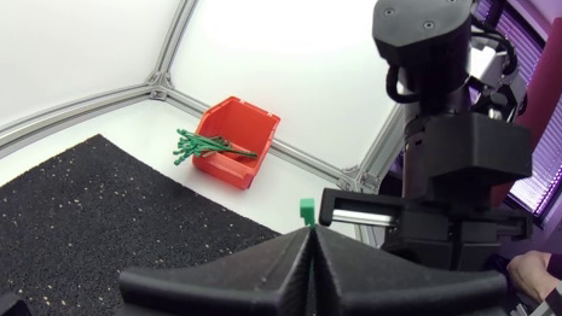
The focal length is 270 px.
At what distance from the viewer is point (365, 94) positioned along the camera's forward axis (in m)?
0.753

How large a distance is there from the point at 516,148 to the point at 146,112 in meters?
0.774

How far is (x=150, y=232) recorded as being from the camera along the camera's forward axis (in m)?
0.346

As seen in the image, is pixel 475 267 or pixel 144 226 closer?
pixel 475 267

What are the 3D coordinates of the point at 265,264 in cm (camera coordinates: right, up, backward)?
(-0.4, -2.5, -6.0)

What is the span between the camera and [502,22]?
1833mm

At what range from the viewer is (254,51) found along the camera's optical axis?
0.756m

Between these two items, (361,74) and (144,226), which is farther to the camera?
(361,74)

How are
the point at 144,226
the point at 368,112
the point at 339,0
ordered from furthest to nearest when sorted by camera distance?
the point at 368,112, the point at 339,0, the point at 144,226

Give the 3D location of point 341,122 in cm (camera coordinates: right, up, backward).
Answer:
(17.8, 10.6, -79.2)

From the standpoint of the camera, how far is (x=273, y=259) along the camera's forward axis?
0.210 ft

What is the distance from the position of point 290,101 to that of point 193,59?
334 mm

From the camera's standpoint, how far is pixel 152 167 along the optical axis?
49.6 centimetres

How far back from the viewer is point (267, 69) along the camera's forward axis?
769 millimetres

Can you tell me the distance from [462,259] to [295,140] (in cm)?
71.8

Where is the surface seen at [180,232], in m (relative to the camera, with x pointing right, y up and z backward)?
(-0.149, -0.108, -0.374)

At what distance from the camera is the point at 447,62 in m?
0.124

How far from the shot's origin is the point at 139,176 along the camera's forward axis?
0.435 metres

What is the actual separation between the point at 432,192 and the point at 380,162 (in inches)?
26.46

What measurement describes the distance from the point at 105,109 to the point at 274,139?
497 millimetres

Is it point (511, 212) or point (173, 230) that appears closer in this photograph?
point (511, 212)

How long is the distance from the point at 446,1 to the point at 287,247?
14.9cm

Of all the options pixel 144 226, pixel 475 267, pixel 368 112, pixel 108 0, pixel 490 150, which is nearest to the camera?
pixel 490 150
